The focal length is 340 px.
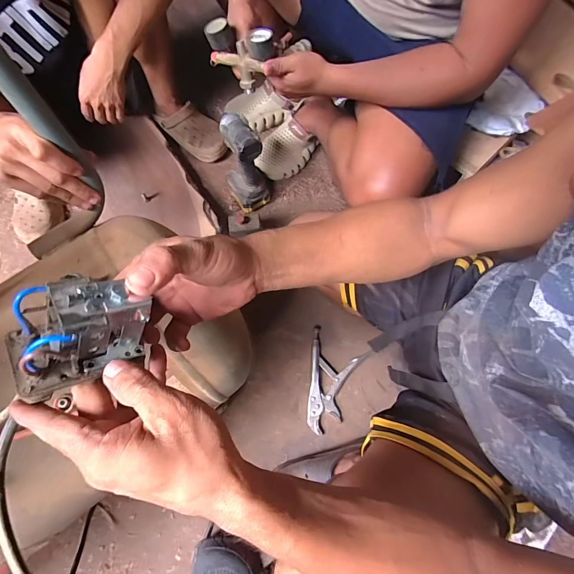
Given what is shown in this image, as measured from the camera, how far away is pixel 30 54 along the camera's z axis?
0.687 metres

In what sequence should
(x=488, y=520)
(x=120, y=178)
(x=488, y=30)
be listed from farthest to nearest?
1. (x=120, y=178)
2. (x=488, y=30)
3. (x=488, y=520)

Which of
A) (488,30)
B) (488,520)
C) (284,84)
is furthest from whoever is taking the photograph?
(284,84)

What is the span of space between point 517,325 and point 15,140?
528 mm

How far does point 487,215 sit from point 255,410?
23.92 inches

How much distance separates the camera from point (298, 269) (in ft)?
1.088

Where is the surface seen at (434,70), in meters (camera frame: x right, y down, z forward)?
(0.225, -0.330, 0.518)

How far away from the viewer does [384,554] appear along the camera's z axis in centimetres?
24.0

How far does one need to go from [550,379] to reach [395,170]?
0.421 m

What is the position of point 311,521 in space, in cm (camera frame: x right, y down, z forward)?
(1.7, 16.1, 23.4)

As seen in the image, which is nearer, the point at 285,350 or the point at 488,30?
the point at 488,30

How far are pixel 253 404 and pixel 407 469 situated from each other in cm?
41.1

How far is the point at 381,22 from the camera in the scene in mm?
617

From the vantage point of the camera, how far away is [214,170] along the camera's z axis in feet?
3.145

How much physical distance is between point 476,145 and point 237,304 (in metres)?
0.705

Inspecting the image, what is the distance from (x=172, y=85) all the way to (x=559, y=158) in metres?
0.908

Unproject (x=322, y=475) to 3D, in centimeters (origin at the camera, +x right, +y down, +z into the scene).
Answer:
(6.6, 34.9, 62.7)

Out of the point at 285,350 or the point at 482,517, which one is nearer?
the point at 482,517

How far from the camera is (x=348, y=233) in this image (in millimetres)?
349

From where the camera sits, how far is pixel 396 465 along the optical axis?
412mm

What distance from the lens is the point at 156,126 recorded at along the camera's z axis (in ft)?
3.104

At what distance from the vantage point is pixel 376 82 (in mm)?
543

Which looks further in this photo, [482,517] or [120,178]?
[120,178]
